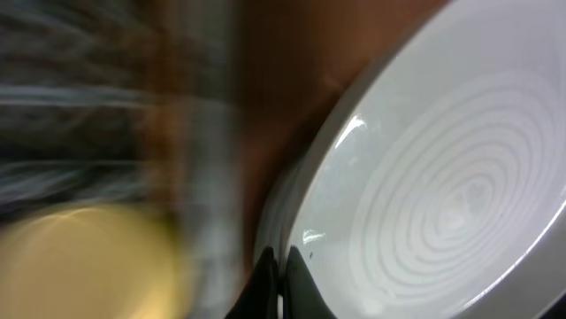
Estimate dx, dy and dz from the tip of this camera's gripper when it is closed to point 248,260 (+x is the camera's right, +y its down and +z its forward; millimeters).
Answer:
(-32, 61, 177)

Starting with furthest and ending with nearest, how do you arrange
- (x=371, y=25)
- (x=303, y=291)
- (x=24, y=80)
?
(x=371, y=25)
(x=24, y=80)
(x=303, y=291)

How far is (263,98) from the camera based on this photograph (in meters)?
0.251

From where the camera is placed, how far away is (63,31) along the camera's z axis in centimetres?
20.6

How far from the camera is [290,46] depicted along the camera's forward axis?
0.245m

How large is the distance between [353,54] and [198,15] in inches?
5.21

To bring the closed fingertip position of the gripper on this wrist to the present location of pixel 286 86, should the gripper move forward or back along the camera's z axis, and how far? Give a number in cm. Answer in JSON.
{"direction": "forward", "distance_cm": 15.6}

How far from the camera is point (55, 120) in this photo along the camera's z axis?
0.706 feet

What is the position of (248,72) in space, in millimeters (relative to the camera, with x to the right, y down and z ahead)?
(-30, -76, 245)

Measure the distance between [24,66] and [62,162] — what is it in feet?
0.239

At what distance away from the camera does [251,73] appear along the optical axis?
0.804ft

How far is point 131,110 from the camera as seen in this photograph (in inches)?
8.76

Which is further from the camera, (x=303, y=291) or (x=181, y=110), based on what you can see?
(x=181, y=110)

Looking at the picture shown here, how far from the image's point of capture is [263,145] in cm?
25.8

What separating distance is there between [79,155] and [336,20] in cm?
23.7

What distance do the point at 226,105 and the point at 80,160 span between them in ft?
0.401

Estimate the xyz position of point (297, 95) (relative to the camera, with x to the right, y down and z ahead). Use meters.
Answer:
(0.012, -0.058, 0.254)

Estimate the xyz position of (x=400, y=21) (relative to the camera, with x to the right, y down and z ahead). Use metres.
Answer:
(0.103, -0.123, 0.252)

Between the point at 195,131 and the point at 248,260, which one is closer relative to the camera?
the point at 195,131

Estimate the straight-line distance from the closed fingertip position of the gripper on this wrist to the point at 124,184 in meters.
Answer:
0.185

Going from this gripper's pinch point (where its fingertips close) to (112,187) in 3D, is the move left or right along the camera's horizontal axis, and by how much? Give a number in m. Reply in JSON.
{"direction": "left", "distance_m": 0.136}

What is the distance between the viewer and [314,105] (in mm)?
257

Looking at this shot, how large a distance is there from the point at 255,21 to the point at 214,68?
54mm

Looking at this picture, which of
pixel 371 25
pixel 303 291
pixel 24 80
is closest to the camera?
pixel 303 291

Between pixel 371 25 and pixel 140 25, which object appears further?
pixel 371 25

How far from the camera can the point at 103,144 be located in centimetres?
22.3

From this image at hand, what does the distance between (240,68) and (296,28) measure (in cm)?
5.8
